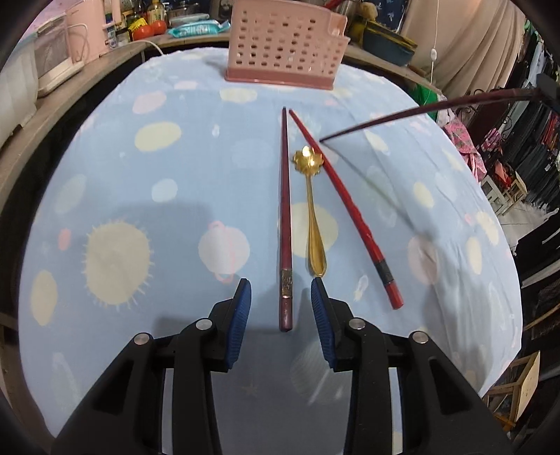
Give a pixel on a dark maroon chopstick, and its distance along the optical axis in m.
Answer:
(285,209), 0.165 m

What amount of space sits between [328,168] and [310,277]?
0.106 metres

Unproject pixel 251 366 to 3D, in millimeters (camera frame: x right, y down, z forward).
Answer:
(-17, 82, 107)

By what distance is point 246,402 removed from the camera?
0.310ft

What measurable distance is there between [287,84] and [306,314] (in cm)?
32.3

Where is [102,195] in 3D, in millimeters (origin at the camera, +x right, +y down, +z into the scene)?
(-158, -28, 142)

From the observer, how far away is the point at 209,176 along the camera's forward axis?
0.558 ft

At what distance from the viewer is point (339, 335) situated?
0.237 feet

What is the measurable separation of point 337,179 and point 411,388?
0.172m

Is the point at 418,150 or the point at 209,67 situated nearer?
the point at 418,150

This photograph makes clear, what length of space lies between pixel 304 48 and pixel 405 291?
0.340m

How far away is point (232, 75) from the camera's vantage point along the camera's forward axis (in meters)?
0.267

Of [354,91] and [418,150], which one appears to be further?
[354,91]

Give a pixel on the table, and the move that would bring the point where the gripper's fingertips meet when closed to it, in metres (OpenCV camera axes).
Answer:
(146, 217), offset (-0.102, -0.042, 0.011)

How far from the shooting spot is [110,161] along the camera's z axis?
161mm

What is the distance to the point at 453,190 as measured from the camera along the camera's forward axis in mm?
233

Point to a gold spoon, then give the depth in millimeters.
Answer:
[312,209], 170 millimeters

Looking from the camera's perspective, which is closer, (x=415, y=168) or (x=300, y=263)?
(x=300, y=263)

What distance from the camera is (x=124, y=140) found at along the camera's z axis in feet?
0.580

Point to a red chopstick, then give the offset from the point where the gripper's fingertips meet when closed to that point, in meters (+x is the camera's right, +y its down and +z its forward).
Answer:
[350,209], offset (0.059, -0.049, 0.045)

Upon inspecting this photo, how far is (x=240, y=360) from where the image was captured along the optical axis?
10.8 centimetres
